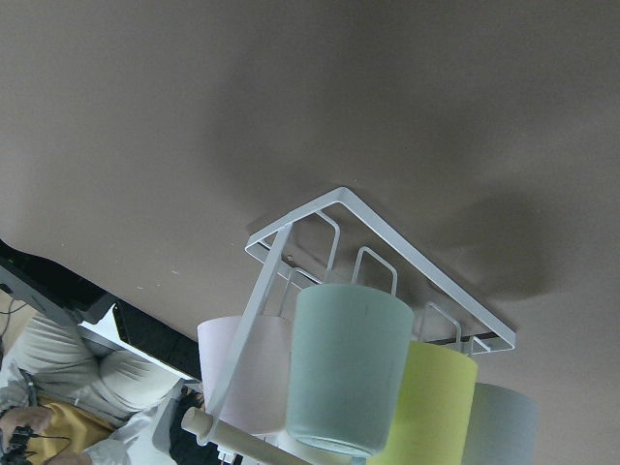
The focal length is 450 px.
[request] Tell me which of pixel (362, 21) and pixel (394, 261) is more distant from the lens.
[reply] Pixel (394, 261), I'd say.
[request] what is distance between pixel (429, 361) and pixel (362, 21)
[reply] My estimate is 0.21 m.
[request] Given pixel (428, 118) and pixel (578, 412), return the one closer to the camera.
[reply] Pixel (428, 118) is in front.
[request] camera to pixel (429, 361) distance pls
[reply] About 0.29 m.
